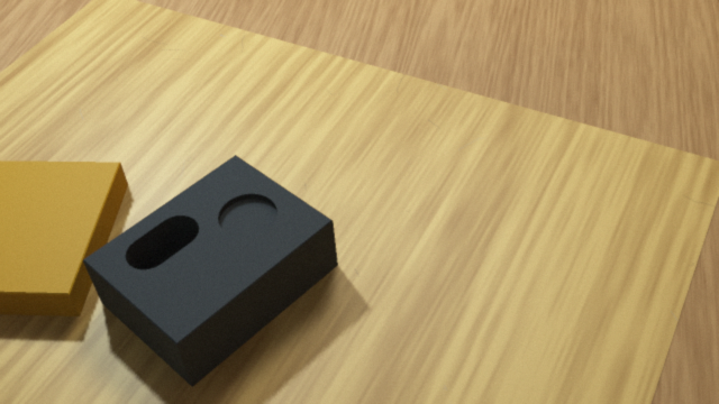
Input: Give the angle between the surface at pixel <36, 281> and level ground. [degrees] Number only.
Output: 0
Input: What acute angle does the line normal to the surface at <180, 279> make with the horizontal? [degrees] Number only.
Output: 90
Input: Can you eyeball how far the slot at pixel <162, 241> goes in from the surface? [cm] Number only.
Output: 2
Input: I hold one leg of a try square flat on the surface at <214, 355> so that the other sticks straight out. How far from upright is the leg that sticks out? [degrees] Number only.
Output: 90
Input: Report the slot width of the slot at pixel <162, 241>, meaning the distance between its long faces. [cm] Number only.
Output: 2
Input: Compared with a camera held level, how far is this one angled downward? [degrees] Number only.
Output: 46
